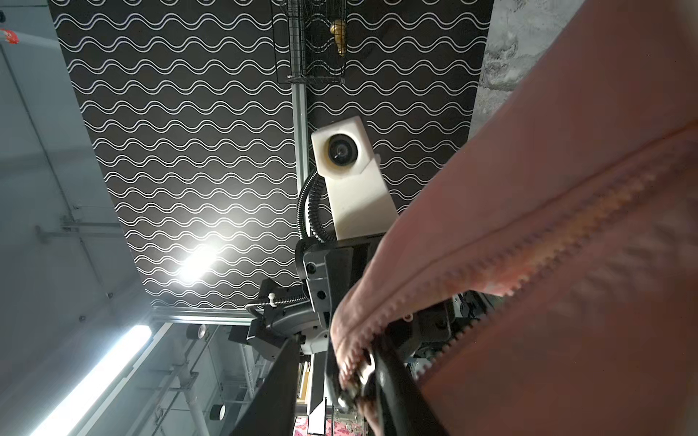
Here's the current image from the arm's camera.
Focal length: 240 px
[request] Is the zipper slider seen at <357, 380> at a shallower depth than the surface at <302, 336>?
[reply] yes
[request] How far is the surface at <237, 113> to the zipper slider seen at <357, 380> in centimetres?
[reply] 63.4
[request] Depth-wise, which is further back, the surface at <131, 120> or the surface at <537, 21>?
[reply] surface at <131, 120>
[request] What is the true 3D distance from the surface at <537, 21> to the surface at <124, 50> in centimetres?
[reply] 81.3
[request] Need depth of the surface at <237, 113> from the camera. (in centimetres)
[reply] 60.1
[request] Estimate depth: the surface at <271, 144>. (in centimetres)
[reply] 62.4
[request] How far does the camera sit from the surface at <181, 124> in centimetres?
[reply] 61.3
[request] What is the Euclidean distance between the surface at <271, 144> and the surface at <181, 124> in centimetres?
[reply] 22.8
